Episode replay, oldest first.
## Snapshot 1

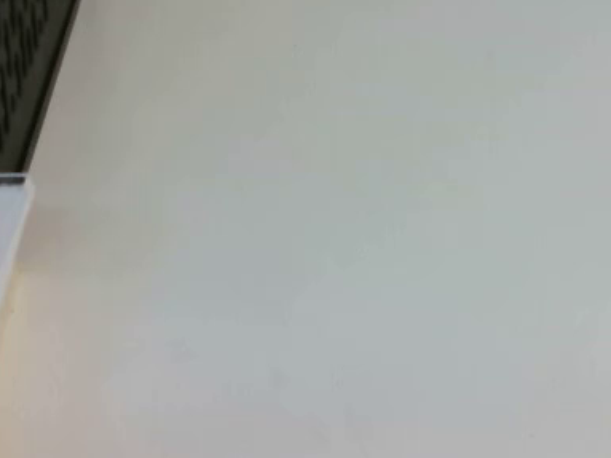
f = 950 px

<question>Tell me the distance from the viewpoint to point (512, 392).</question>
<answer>315 mm</answer>
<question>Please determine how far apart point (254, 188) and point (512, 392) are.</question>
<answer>141 mm</answer>
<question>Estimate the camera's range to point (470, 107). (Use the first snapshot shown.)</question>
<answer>450 mm</answer>
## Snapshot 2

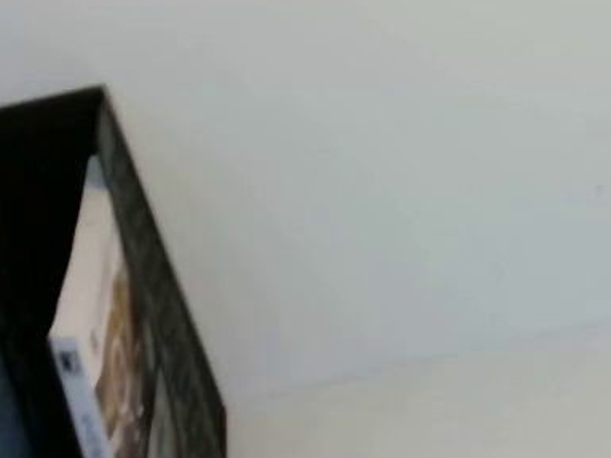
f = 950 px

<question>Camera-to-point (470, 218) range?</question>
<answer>673 mm</answer>
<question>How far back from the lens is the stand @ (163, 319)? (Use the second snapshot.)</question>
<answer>600 mm</answer>
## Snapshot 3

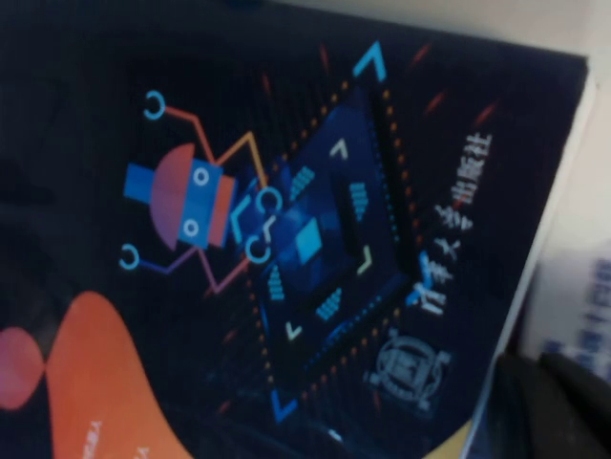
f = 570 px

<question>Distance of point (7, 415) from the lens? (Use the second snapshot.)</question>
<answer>604 mm</answer>
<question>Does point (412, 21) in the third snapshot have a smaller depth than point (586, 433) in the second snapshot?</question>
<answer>yes</answer>
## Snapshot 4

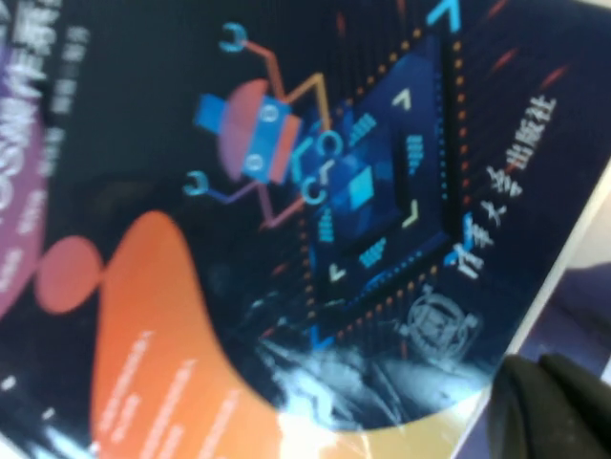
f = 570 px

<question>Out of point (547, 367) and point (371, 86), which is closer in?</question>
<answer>point (547, 367)</answer>
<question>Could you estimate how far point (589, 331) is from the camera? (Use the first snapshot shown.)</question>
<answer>337 mm</answer>
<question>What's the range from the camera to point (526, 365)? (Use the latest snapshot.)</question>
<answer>98 mm</answer>
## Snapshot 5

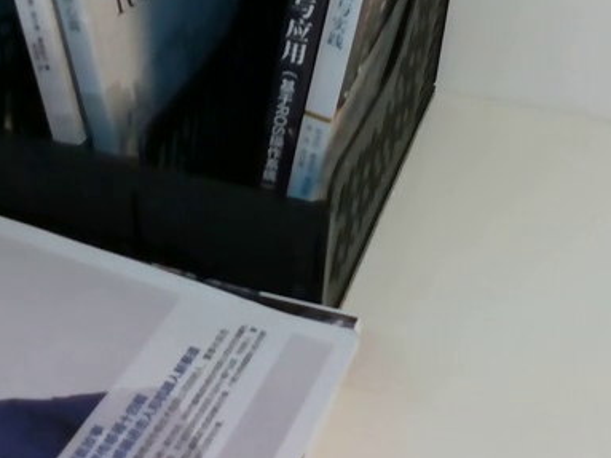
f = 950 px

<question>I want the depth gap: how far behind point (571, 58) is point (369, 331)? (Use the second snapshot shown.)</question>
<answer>105 mm</answer>
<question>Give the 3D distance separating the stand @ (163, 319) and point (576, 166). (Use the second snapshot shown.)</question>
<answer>299 mm</answer>
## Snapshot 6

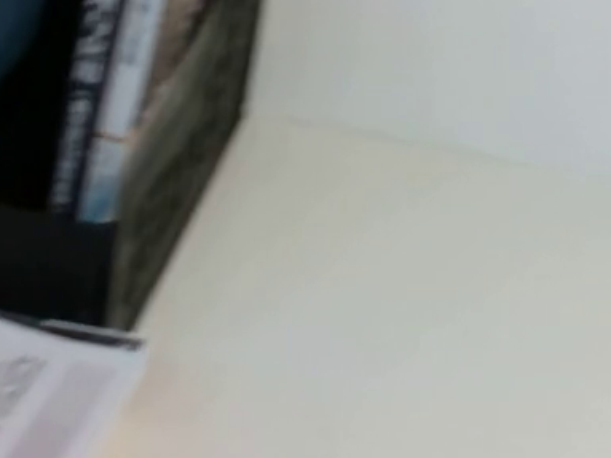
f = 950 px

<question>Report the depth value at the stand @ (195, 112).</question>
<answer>495 mm</answer>
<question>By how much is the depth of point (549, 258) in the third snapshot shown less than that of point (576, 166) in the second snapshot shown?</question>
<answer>531 mm</answer>
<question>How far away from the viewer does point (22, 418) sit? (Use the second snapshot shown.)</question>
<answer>610 mm</answer>
